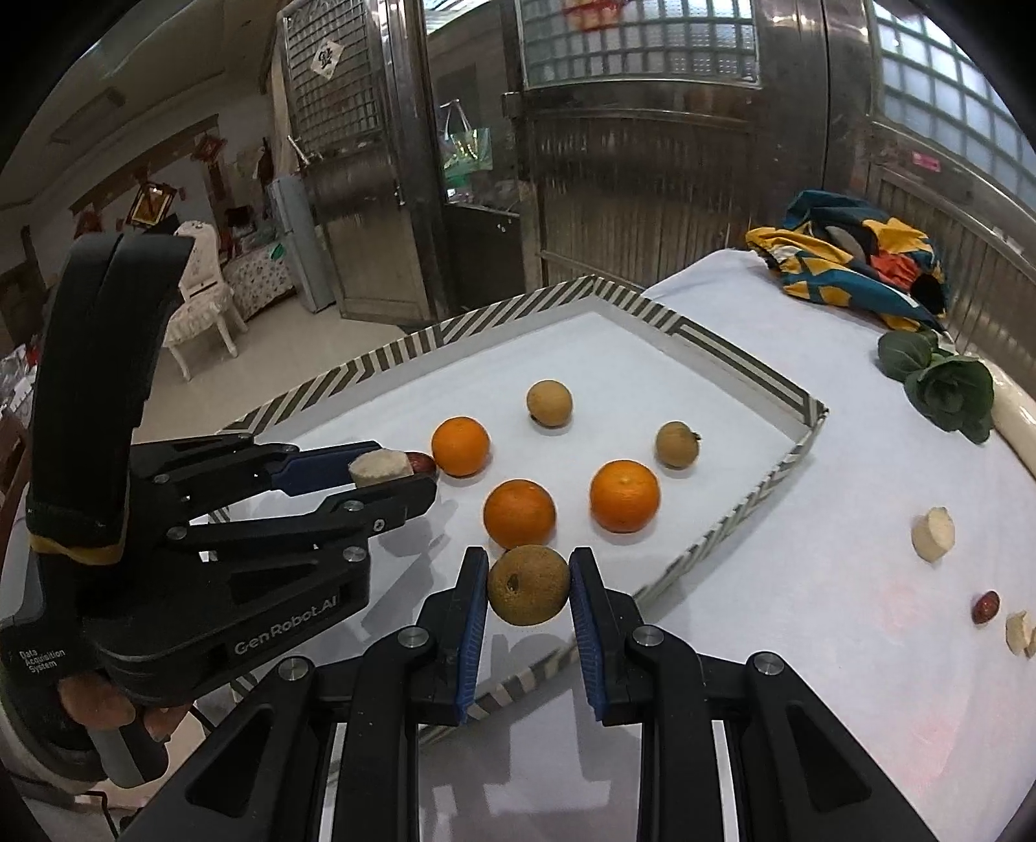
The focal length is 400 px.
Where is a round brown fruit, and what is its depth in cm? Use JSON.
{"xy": [526, 586], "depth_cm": 10.7}
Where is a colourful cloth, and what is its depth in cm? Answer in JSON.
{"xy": [829, 261], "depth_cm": 31.9}
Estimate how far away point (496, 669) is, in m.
0.148
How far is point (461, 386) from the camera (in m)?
0.275
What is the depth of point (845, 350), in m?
0.290
